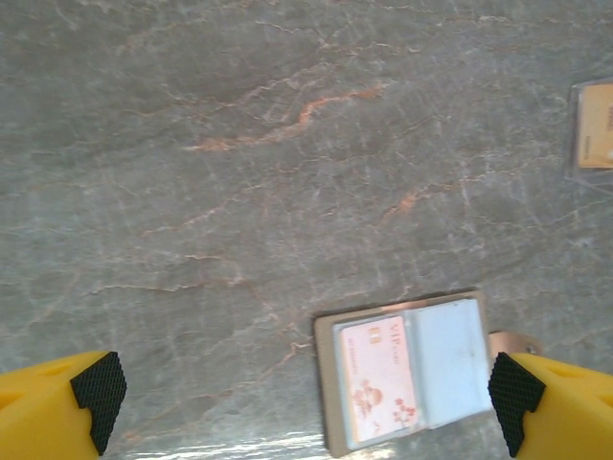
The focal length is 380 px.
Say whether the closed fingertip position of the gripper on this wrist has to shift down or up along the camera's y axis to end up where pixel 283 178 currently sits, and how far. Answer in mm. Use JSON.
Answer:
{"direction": "up", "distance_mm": 75}

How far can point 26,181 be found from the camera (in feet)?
0.798

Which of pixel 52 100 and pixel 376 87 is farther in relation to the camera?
pixel 376 87

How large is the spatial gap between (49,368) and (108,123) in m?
0.223

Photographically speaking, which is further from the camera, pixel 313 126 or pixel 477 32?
pixel 477 32

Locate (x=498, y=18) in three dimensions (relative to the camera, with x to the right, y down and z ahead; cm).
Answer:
(19.7, -21.3, 37.4)

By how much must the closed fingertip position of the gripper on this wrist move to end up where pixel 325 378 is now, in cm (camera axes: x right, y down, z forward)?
(1.6, 7.7, 19.1)

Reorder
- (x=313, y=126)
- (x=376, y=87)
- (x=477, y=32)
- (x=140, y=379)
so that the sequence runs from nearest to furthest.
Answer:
(x=140, y=379)
(x=313, y=126)
(x=376, y=87)
(x=477, y=32)

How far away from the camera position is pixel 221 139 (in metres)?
0.283

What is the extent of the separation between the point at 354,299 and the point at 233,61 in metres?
0.209

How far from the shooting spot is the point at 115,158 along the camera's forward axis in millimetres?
260

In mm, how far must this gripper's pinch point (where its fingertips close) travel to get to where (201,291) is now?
190

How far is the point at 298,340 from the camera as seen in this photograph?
0.285 m

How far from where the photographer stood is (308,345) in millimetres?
287

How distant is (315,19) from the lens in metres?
0.315

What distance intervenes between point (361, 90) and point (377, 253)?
13.9 cm

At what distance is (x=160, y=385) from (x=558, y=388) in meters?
0.246

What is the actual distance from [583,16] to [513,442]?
0.503 metres

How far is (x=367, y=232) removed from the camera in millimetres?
310

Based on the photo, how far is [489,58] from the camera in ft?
1.200

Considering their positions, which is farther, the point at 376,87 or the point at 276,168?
the point at 376,87

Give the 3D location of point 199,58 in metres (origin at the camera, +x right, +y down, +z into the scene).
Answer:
(-0.077, -0.130, 0.284)

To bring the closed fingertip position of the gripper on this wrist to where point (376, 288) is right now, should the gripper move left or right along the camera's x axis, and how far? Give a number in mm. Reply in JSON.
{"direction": "right", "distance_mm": 60}

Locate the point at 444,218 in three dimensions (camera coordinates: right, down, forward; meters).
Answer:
(0.127, -0.011, 0.333)

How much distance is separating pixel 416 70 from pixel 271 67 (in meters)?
0.135

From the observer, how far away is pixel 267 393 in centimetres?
27.5

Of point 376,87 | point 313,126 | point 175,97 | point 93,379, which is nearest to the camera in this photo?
point 93,379
